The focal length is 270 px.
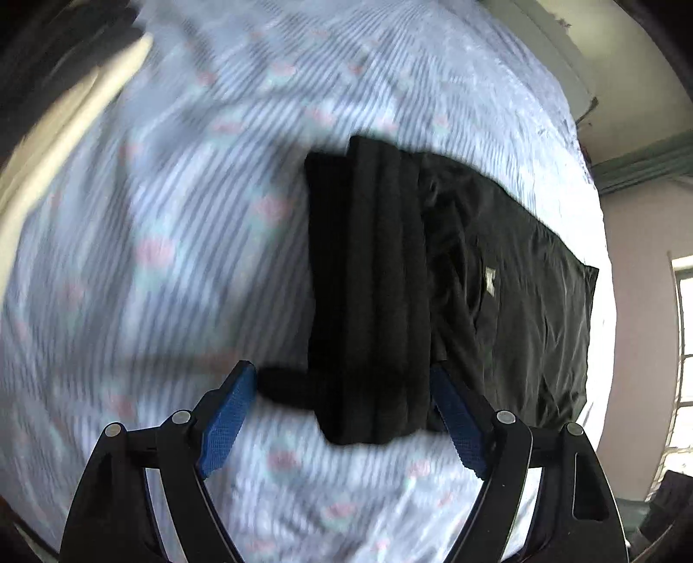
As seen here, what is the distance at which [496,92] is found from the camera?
1.055 ft

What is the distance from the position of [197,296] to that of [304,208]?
0.079m

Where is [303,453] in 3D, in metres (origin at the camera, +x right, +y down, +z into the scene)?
(-0.024, 0.095, 0.141)

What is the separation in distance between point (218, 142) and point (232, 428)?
0.156m

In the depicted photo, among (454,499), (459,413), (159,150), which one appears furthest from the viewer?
(454,499)

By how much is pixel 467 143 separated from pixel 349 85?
0.140 metres

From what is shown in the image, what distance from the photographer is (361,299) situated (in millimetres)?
128

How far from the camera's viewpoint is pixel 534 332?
225 millimetres

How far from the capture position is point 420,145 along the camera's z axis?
7.97 inches

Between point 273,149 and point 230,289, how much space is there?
92 millimetres

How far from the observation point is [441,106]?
22.9 cm

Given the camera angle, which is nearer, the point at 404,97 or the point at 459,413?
the point at 459,413

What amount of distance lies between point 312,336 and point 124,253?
119 millimetres

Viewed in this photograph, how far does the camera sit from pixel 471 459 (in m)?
0.066

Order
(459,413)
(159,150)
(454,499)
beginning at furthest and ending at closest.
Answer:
(454,499), (159,150), (459,413)

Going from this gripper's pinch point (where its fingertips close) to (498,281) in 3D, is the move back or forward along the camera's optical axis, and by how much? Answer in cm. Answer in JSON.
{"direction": "forward", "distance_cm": 6.5}

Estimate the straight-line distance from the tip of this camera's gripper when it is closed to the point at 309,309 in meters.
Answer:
0.038

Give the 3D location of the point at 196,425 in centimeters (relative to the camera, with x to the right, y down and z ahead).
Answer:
(-4.4, 3.9, 6.5)

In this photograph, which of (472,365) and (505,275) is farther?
(505,275)

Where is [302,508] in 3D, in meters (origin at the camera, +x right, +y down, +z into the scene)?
(-0.027, 0.142, 0.136)

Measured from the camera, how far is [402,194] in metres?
0.148

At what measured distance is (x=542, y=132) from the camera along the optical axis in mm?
408

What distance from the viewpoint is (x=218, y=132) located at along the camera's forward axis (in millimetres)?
135

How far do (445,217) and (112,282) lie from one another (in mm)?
211

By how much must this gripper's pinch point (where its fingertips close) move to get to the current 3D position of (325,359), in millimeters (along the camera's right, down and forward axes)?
(-9, -2, 6)

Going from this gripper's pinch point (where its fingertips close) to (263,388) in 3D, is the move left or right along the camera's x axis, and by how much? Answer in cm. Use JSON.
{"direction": "left", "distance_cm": 4.0}

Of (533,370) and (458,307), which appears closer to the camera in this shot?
(458,307)
